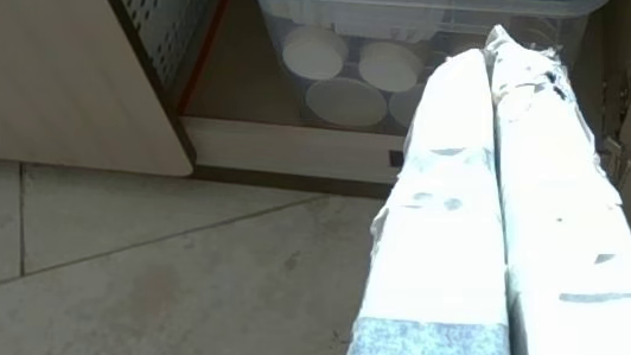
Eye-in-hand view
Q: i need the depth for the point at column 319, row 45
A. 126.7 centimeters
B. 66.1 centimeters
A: B
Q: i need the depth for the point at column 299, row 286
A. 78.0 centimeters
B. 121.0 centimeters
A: A
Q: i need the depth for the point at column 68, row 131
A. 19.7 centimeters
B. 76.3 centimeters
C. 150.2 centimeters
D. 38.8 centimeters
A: B
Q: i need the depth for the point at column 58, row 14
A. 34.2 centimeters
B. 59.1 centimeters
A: B
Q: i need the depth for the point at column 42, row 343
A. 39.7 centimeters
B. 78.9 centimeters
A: B
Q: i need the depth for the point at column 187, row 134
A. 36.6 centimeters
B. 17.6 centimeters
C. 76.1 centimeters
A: C
